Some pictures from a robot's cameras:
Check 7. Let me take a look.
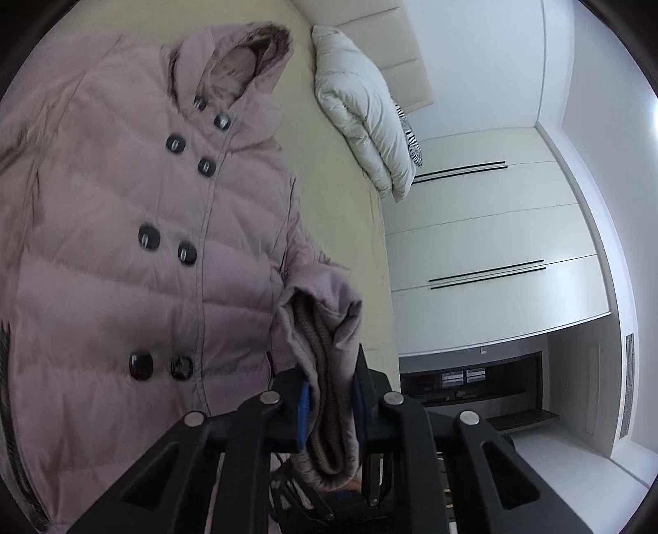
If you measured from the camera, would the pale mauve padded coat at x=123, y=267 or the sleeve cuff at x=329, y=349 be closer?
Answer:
sleeve cuff
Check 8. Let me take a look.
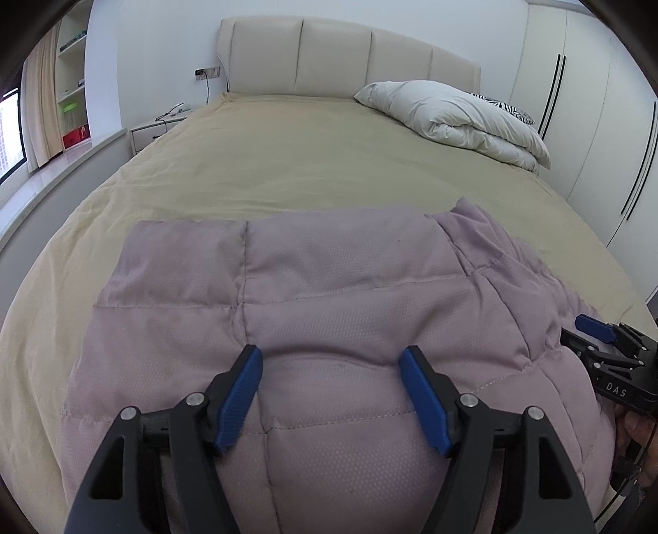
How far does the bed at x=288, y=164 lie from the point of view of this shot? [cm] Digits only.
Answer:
39.6
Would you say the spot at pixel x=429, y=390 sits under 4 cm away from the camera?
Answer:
No.
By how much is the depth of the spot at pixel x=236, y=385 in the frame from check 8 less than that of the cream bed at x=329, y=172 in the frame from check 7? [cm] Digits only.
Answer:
64.6
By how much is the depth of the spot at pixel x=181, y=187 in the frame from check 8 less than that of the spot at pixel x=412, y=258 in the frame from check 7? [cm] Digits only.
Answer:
164.2
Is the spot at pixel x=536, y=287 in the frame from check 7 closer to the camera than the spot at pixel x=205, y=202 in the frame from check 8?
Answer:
No.
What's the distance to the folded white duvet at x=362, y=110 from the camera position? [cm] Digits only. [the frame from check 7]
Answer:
79.1
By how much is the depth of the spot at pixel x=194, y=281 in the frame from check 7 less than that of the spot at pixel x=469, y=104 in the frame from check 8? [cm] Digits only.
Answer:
46.1
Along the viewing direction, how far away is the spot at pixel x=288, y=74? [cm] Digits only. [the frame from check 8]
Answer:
112.6
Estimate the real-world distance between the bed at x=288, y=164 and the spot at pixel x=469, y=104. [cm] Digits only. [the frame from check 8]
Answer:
85.5
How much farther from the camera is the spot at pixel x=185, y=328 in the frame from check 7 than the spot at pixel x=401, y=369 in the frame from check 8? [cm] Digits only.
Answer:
10.9
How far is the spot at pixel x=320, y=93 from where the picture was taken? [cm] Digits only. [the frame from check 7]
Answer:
73.1
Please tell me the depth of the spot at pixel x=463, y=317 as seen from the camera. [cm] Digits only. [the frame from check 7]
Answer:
167.1
